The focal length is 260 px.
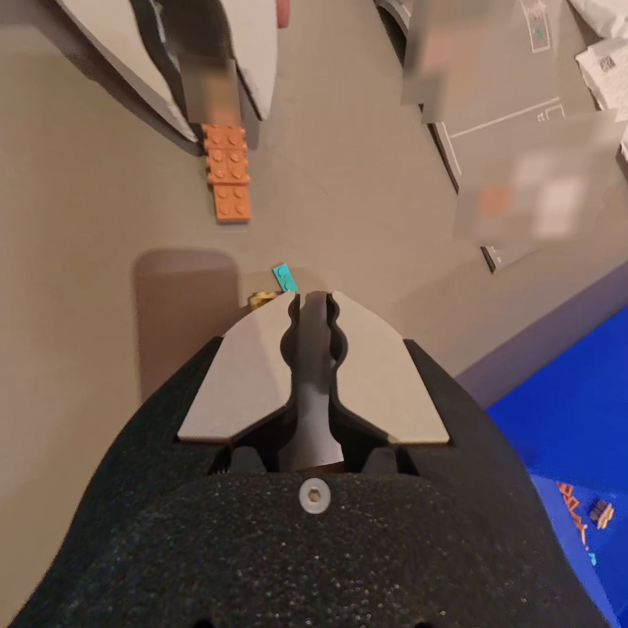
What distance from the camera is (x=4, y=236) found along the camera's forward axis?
116 mm

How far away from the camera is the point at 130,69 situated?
3.93 inches

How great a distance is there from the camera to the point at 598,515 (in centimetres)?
18.4

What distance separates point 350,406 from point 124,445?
55 mm

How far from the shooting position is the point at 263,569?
41 mm

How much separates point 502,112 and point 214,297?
23.4cm

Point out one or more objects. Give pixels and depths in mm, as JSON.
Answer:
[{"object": "small teal plate", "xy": [285, 278], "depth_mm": 144}]

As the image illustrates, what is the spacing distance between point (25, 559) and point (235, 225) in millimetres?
174

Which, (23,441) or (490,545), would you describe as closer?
(490,545)

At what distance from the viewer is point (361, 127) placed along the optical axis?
16.3 centimetres

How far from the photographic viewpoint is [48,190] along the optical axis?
0.397 ft

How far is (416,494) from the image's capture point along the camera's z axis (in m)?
0.05

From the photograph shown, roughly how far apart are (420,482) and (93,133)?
19.0 cm

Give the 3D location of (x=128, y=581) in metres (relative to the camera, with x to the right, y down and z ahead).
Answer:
(-0.028, 0.040, 0.040)

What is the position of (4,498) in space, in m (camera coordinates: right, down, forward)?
(-0.130, 0.078, 0.111)

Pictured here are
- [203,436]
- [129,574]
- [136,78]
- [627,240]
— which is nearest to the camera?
[129,574]

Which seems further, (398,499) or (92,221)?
(92,221)

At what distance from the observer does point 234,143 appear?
0.415 ft
